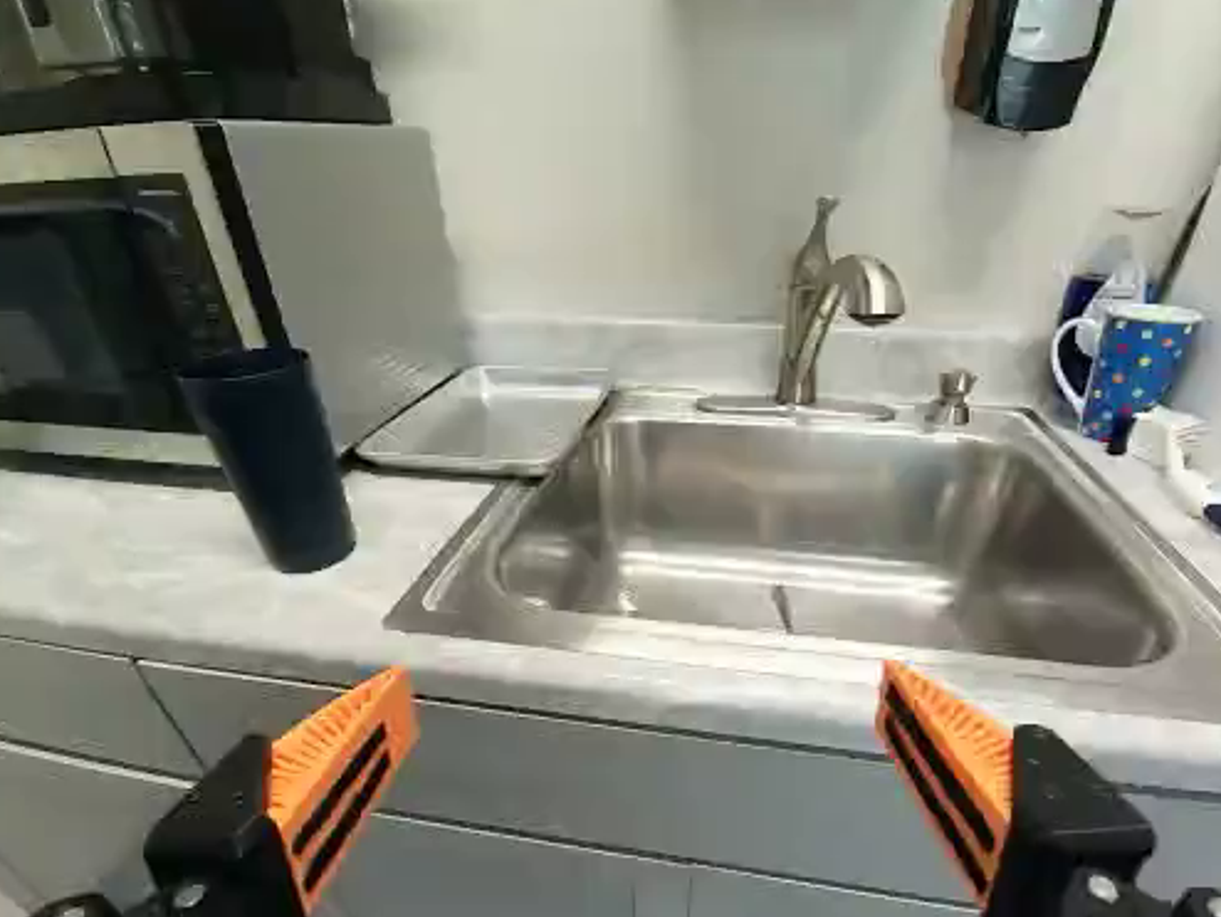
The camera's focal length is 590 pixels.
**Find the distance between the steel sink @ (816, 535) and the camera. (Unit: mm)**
around 806 millimetres

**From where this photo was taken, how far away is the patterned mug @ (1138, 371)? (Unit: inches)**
around 24.9 inches

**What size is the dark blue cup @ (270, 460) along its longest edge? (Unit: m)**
around 0.181 metres

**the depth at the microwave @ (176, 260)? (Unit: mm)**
around 477 millimetres

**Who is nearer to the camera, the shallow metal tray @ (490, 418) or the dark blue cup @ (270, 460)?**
the dark blue cup

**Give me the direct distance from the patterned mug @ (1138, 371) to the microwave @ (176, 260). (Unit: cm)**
around 93.7 centimetres

